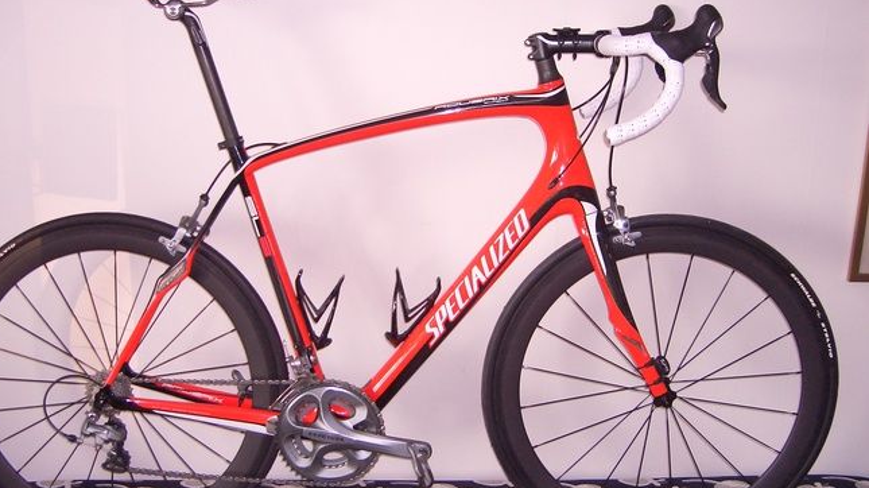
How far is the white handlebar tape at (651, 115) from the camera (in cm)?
181.4
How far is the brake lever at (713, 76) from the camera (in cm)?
173.6
